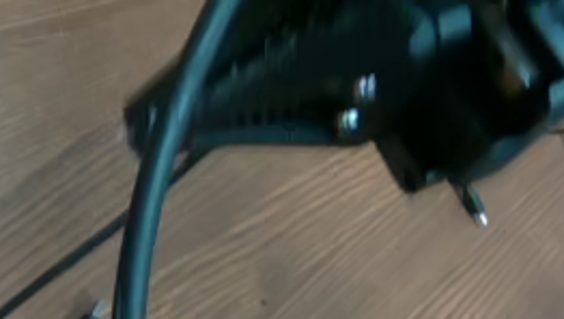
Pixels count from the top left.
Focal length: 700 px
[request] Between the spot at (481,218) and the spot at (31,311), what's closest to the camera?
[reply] The spot at (31,311)
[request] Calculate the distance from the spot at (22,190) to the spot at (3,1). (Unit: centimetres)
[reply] 15.7cm
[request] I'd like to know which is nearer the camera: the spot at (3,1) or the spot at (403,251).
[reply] The spot at (3,1)
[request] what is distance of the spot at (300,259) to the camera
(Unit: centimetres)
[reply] 62.1cm
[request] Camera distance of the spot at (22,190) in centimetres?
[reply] 47.6cm
